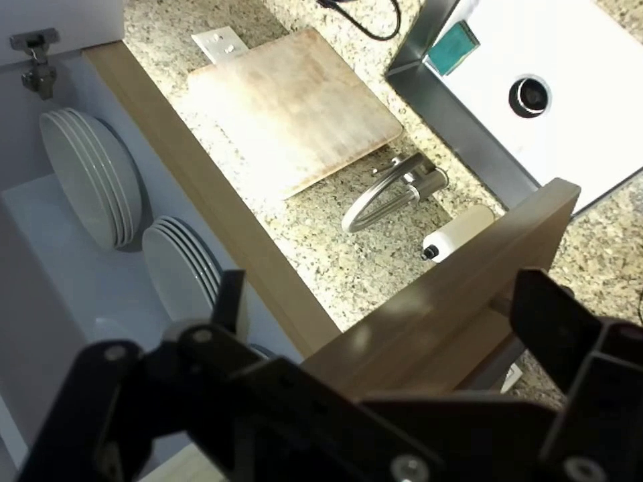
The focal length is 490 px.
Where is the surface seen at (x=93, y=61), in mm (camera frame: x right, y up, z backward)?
(-340, 268, -713)

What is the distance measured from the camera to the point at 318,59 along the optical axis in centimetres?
120.1

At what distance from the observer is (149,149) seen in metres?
0.683

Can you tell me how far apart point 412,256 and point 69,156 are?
2.306 ft

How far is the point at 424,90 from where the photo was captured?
3.912 feet

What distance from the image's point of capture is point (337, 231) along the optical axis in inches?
41.57

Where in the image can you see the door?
[435, 300]

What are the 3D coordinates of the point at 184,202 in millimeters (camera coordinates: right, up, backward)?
(-190, 53, -669)

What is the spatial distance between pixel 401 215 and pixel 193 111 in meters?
0.524

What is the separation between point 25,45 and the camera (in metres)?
0.646

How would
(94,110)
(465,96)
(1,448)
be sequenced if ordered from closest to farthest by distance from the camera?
(1,448) < (94,110) < (465,96)

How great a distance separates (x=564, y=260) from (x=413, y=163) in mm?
404

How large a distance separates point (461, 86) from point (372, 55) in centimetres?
23.1

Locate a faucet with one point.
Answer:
(389, 191)

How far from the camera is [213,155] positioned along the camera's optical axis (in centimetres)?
104.4

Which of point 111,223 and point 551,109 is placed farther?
point 551,109

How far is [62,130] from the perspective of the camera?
679 mm

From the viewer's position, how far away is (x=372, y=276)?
1.031 metres

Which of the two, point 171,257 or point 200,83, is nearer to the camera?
point 171,257
